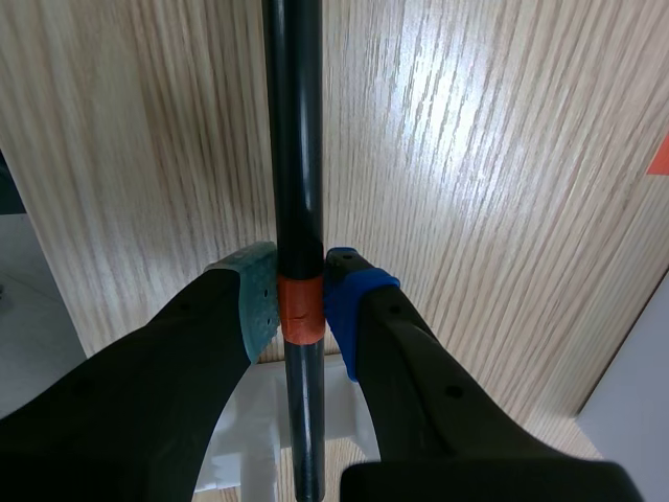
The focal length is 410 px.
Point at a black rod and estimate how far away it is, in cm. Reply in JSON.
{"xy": [292, 147], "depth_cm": 8.6}
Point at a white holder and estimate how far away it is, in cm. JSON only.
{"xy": [256, 418], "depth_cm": 13.8}
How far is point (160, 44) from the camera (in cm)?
9.1
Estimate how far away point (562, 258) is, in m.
0.16
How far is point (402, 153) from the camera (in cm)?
11.9
